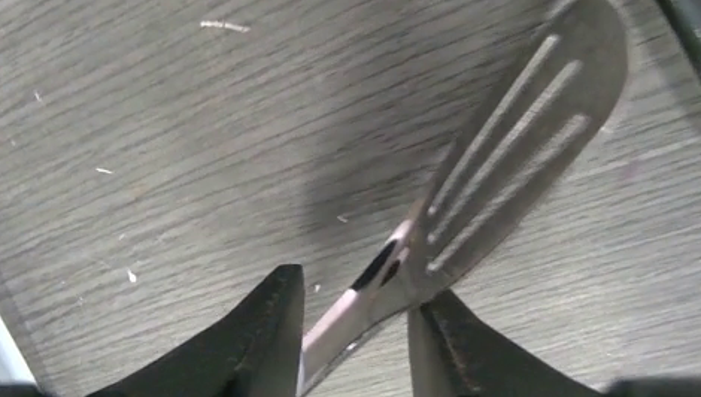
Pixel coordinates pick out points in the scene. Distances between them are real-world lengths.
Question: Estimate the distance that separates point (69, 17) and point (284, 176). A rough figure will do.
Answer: 2 in

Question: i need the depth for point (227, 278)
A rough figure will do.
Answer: 7 in

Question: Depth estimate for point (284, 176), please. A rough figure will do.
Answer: 6 in

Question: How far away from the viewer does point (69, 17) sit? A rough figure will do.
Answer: 5 in

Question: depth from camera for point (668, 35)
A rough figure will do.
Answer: 5 in

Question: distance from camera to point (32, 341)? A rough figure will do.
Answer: 8 in

